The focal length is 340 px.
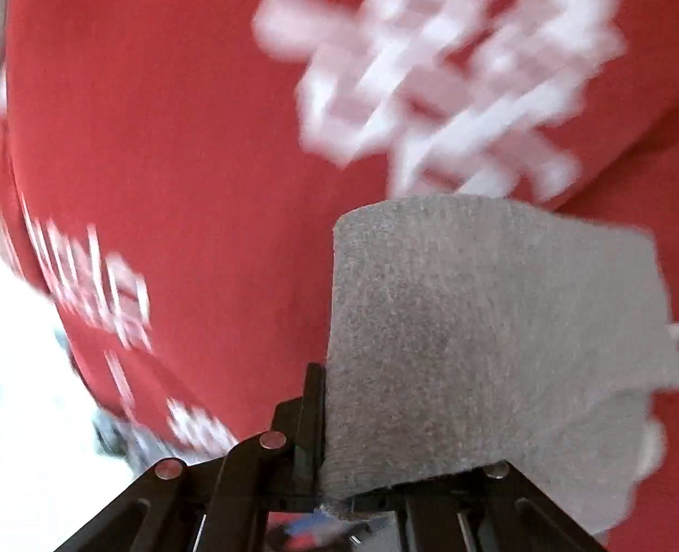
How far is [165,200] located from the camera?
259mm

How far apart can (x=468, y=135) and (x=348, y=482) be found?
0.18 meters

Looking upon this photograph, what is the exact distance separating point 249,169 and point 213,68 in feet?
0.26

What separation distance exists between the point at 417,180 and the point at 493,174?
0.161ft

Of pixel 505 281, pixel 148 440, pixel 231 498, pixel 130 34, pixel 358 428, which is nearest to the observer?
pixel 231 498

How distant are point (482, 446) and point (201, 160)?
247 mm

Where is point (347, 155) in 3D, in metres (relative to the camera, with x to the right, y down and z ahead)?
(0.005, -0.076, 0.204)

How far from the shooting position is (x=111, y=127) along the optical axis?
0.719 feet

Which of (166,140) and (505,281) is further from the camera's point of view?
(166,140)

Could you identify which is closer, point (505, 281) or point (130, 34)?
point (505, 281)

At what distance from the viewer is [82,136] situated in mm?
227

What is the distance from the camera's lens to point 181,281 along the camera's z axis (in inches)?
12.83

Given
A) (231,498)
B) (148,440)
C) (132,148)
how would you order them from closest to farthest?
(231,498) → (132,148) → (148,440)

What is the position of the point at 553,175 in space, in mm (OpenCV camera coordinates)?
(136, -64, 175)

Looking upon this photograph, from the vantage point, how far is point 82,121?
0.712 feet

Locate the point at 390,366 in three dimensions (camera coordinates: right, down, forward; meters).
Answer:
(0.015, 0.026, 0.094)

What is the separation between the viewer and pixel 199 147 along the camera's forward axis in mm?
222

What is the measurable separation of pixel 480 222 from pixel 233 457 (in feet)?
0.41

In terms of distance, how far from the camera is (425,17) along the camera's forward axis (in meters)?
0.14

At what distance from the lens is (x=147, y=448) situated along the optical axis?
98.5cm

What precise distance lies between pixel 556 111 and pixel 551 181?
4.7cm

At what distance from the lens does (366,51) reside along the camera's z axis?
15.8 cm

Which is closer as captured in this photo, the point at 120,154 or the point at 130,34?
the point at 130,34
